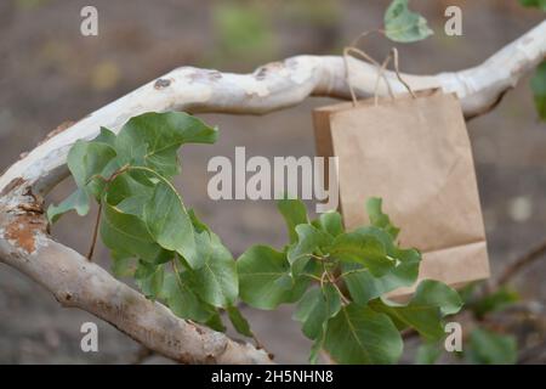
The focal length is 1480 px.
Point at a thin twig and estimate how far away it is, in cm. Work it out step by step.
Location: (95, 232)
Edges: (89, 260), (101, 201)
Apparent size = √((101 − 89)² + (260 − 201)²) = 60 px
Physical size ≈ 6.6 cm
Depth = focal length × physical size / apparent size = 1480 × 6.6 / 60 = 162.8 cm
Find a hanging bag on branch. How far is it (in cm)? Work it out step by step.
Location: (410, 174)
Edges: (345, 52), (478, 278)
Apparent size = √((478 − 345)² + (278 − 52)²) = 262 px
Physical size ≈ 31.8 cm
Depth = focal length × physical size / apparent size = 1480 × 31.8 / 262 = 179.6 cm
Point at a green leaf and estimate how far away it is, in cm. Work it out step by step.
Location: (160, 140)
Edges: (115, 148), (216, 129)
Apparent size = √((216 − 115)² + (148 − 129)²) = 103 px
Physical size ≈ 10.8 cm
Depth = focal length × physical size / apparent size = 1480 × 10.8 / 103 = 155.2 cm
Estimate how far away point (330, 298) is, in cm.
166.0
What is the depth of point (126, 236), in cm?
156.5
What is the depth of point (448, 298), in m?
1.689
